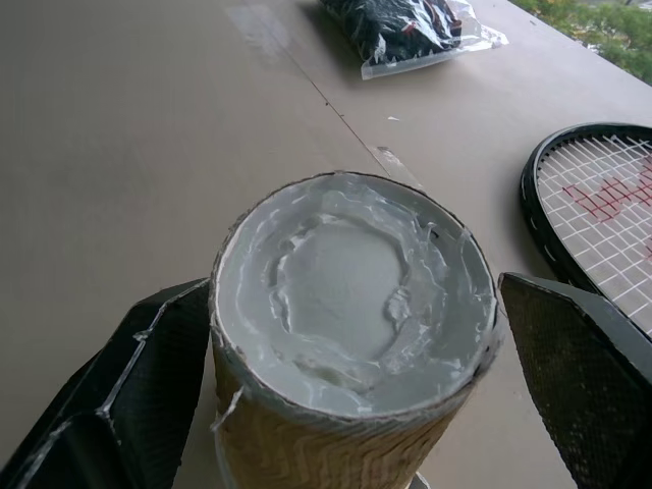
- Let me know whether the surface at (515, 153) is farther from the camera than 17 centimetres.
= Yes
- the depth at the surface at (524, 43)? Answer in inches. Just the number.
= 19.3
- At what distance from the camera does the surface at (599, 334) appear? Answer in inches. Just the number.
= 2.6
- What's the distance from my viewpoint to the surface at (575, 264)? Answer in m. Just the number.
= 0.266
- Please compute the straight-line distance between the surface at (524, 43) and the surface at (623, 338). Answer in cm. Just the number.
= 54.0
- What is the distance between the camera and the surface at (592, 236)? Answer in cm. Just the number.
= 29.9
